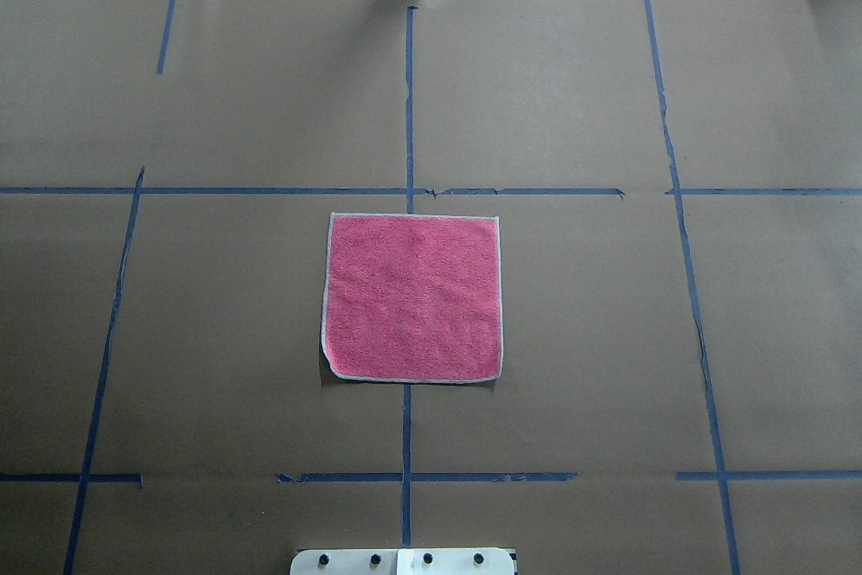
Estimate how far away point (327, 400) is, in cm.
78.9
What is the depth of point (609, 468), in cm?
76.1
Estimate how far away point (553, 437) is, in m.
0.773
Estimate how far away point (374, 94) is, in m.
0.959
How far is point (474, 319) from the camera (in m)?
0.827
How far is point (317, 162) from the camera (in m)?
0.913
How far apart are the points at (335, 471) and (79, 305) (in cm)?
42.1
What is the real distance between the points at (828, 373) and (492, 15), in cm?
73.7
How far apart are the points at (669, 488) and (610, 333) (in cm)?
20.5
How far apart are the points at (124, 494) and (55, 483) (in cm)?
9.1
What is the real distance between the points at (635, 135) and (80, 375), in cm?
86.3
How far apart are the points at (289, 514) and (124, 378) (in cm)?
28.3
